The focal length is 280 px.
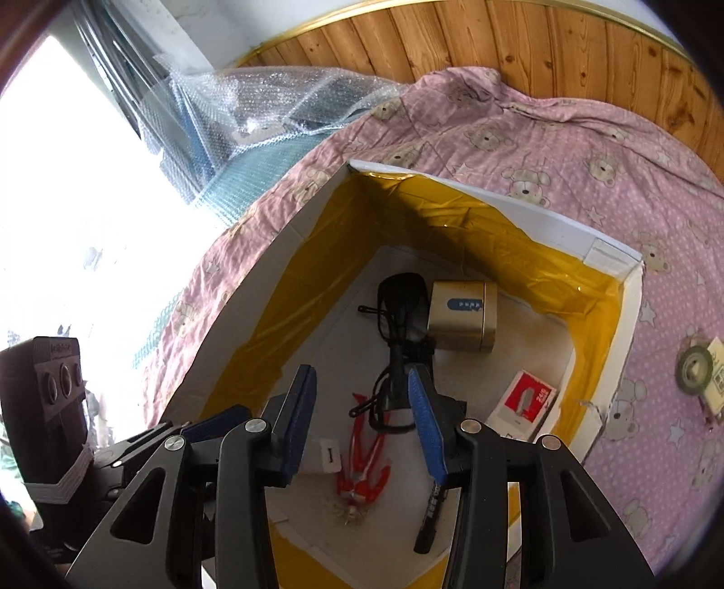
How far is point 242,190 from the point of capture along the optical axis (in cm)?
53.5

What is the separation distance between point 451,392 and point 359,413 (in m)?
0.080

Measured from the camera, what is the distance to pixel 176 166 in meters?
0.649

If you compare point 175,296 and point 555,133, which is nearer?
point 555,133

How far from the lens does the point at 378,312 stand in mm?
264

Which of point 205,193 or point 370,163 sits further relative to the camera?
point 205,193

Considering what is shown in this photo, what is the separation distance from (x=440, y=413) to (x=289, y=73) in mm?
704

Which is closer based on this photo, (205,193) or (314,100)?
(314,100)

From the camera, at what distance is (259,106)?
52.6cm

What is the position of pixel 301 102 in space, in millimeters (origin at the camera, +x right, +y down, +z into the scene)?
(-120, -420, 478)

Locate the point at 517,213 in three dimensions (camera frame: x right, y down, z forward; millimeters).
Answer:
(95, -52, 142)

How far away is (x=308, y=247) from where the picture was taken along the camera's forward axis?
219mm

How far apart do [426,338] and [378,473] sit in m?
0.121

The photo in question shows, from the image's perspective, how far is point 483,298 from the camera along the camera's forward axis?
193 mm

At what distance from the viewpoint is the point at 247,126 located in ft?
1.892

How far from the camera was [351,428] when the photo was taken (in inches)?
9.02

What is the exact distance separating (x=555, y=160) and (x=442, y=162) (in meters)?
0.154
